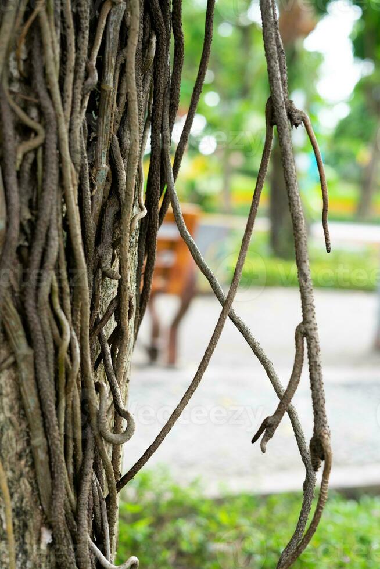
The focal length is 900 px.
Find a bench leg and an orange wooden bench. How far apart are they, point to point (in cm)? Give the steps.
Bench leg: pixel (180, 316), depth ≈ 449.1 cm
Orange wooden bench: pixel (173, 277), depth ≈ 451.6 cm
Difference in the image plane ≈ 19.7 cm
Depth difference = 451.6 - 449.1 = 2.5 cm
Straight-line distance = √(difference in the image plane² + depth difference²) = √(19.7² + 2.5²) = 19.9 cm
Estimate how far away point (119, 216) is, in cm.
183.3
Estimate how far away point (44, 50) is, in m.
1.694
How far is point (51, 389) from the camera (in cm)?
175.4
